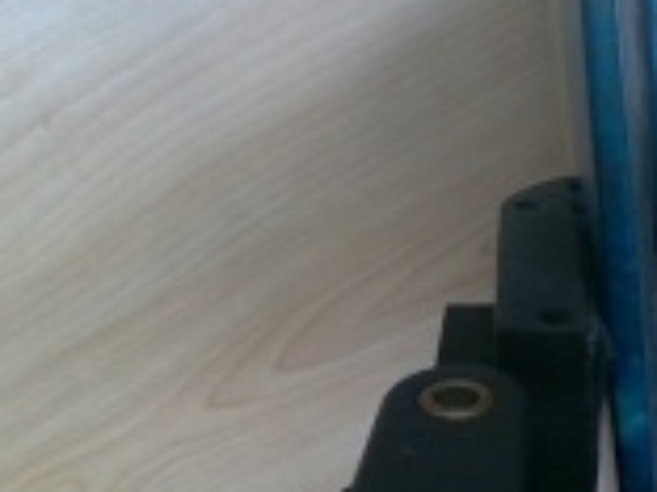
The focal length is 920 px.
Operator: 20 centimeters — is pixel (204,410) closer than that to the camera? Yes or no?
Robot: No
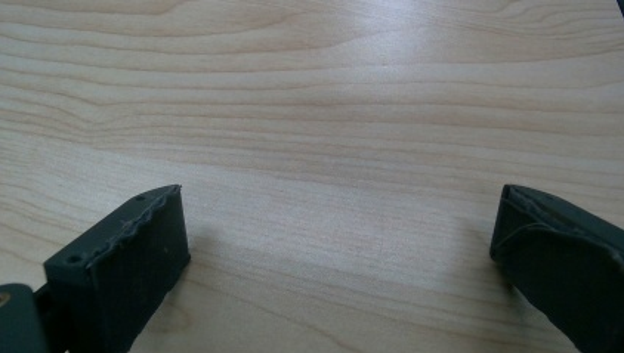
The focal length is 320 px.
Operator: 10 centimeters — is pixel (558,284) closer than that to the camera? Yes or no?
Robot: Yes
